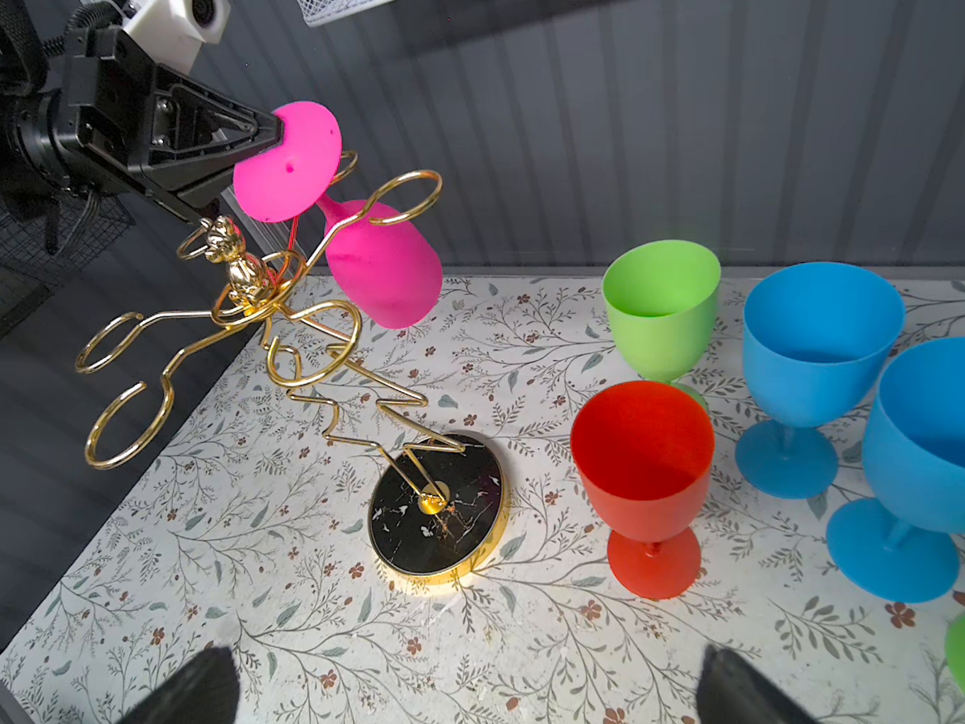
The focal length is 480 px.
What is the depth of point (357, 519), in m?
0.542
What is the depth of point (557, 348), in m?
0.588
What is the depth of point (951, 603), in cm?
32.2
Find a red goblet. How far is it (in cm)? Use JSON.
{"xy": [642, 439], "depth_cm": 33.8}
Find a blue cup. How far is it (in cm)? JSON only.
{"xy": [821, 312], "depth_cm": 33.0}
